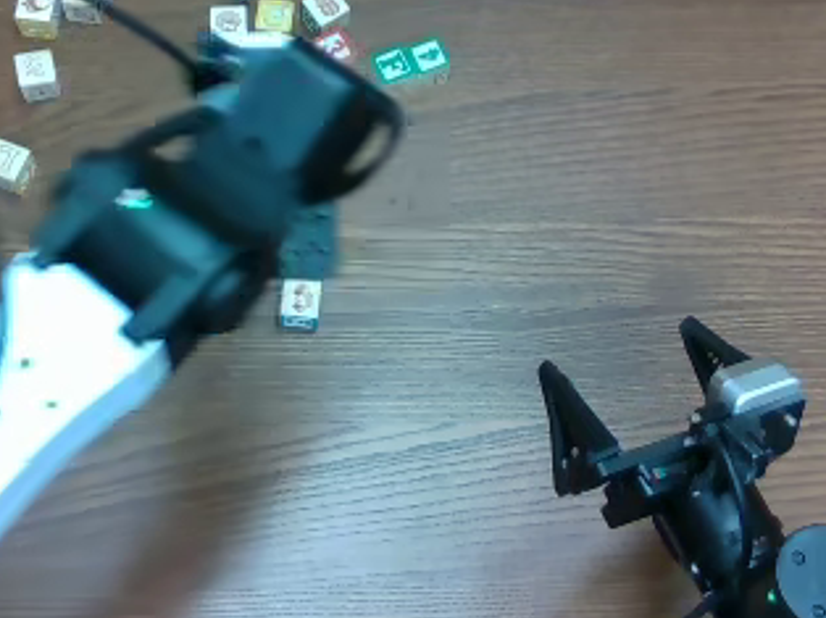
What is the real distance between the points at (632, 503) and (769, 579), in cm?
9.7
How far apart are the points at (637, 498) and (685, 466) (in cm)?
3.3
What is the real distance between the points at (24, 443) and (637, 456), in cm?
39.3
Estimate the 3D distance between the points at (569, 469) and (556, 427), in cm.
2.7
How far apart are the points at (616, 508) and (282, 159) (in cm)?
34.1
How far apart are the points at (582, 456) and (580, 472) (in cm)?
1.2
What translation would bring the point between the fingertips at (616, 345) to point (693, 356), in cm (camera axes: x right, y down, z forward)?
5.2, 0.7, 1.1
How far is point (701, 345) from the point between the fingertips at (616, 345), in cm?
5.6
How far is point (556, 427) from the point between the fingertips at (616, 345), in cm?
6.7
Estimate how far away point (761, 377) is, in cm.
71.4
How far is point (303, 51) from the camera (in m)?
0.494
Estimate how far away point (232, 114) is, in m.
0.502
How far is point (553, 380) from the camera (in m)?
0.731
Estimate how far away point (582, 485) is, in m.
0.689
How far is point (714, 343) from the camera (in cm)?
73.9
